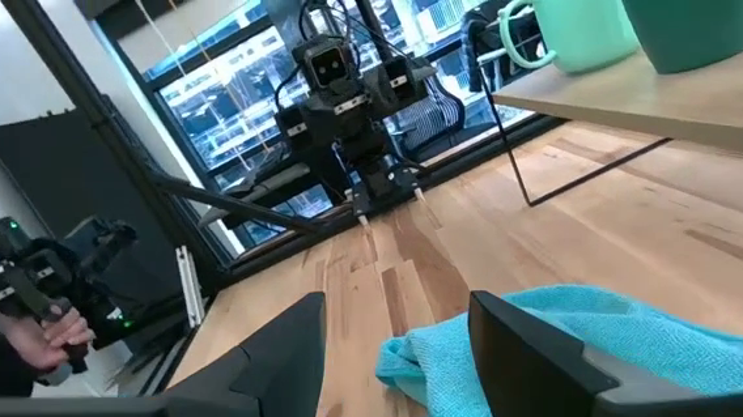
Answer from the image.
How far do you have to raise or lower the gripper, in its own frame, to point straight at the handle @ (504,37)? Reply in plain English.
The gripper's vertical error to the handle @ (504,37), expressed in its own frame, is 0.09 m up.

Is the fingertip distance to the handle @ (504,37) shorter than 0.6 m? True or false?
True.

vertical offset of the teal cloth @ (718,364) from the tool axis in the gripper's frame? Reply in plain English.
The gripper's vertical error to the teal cloth @ (718,364), expressed in its own frame, is 0.09 m down.

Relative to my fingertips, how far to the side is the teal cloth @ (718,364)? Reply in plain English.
The horizontal offset in the image from the tool tip to the teal cloth is 0.18 m right.

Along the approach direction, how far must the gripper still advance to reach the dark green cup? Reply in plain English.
Along the gripper's pointing direction, the dark green cup lies ahead of the fingertips by 0.18 m.

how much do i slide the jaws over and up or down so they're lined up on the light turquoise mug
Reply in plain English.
Before approaching the light turquoise mug, the arm must first move 0.17 m right and 0.10 m up.

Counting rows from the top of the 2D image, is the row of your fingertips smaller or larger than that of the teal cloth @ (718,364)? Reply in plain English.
The row number is smaller for the fingertips.

